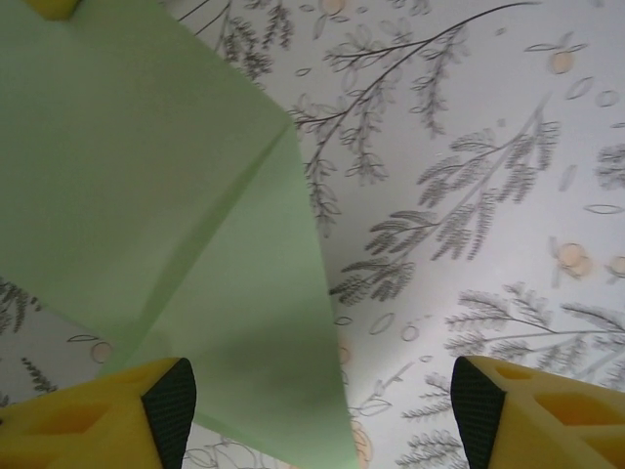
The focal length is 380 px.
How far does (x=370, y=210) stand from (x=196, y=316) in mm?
77

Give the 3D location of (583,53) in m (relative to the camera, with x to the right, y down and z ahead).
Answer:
(0.102, -0.069, 0.143)

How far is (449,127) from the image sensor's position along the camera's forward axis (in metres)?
0.14

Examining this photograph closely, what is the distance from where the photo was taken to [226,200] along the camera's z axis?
145 millimetres

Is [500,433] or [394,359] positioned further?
[394,359]

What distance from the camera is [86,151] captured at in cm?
14.2

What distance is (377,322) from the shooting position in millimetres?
147

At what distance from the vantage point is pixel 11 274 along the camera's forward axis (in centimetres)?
14.3

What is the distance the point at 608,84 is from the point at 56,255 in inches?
8.71

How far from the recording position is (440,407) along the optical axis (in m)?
0.15

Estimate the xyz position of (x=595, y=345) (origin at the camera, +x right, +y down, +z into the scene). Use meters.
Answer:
(0.109, 0.043, 0.147)

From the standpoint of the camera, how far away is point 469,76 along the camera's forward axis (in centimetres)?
14.4

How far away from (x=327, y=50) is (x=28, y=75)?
11.0 cm

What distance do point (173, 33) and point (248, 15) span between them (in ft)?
0.10

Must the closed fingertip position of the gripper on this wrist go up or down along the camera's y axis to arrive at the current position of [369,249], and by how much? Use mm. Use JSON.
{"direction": "up", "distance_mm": 29}

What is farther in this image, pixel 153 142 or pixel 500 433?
pixel 153 142

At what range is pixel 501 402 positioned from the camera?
0.07 meters

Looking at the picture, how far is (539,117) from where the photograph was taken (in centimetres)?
14.4

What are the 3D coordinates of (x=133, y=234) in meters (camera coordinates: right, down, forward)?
(-0.070, 0.000, 0.145)

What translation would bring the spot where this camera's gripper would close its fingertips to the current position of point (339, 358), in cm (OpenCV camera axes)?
(0.7, 1.3, 5.3)

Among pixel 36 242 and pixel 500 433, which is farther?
pixel 36 242

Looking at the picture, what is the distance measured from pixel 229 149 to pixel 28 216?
0.08 metres

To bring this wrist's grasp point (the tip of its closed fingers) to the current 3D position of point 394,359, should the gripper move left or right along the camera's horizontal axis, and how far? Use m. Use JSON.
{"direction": "right", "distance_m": 0.029}

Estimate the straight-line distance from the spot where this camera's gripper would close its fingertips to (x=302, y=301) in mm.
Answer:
53
